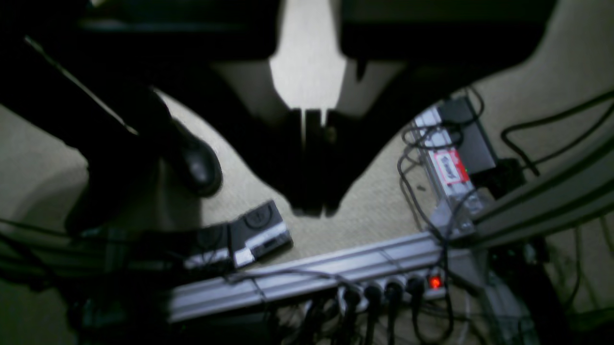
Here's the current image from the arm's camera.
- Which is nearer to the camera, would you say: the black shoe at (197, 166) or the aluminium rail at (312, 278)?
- The aluminium rail
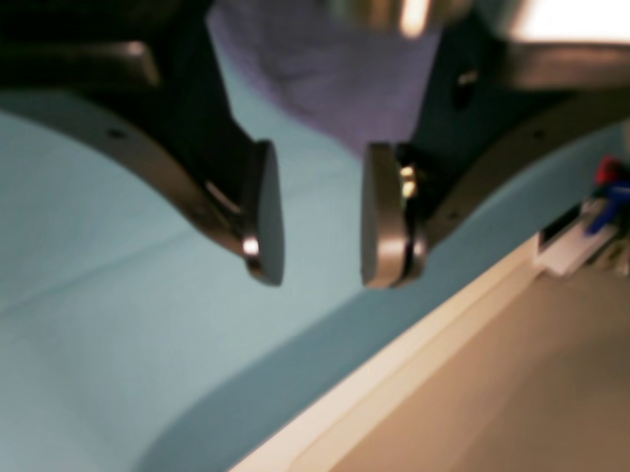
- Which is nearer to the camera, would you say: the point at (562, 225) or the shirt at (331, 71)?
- The shirt at (331, 71)
